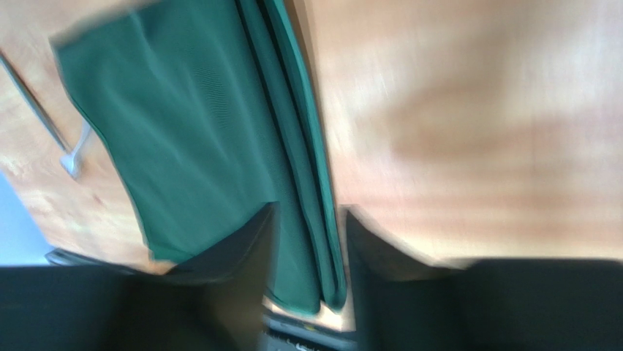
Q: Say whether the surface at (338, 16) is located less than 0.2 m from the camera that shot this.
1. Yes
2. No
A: 1.
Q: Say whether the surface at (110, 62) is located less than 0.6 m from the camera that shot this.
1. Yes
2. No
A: 1.
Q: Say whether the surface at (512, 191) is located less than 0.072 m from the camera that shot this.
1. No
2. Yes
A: 1.
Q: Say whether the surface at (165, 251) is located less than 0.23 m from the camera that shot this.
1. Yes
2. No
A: 2.
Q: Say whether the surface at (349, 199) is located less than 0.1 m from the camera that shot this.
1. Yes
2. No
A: 2.
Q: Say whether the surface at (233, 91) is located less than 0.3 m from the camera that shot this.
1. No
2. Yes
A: 2.
